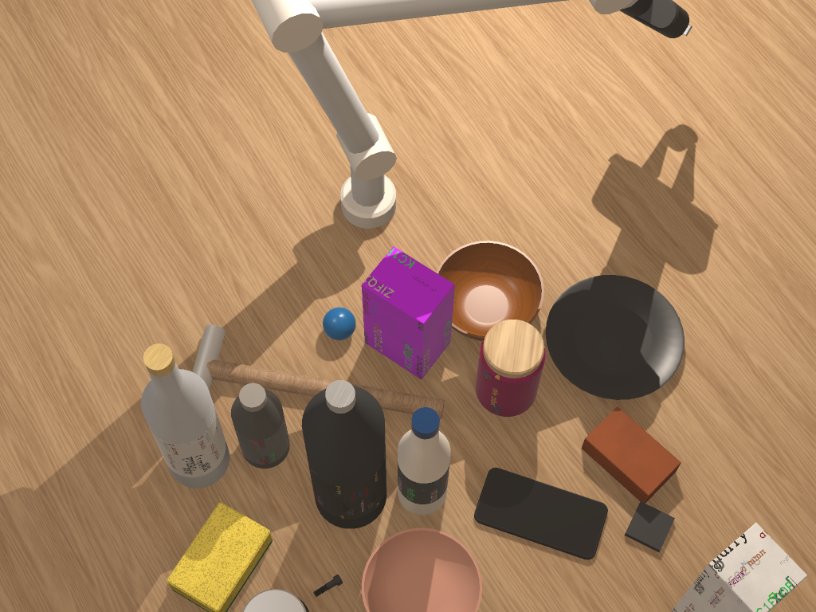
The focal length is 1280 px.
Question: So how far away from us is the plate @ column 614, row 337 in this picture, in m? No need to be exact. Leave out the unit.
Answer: 1.7

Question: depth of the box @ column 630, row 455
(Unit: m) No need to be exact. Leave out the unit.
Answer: 1.5

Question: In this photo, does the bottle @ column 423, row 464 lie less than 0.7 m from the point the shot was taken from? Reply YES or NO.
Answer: NO

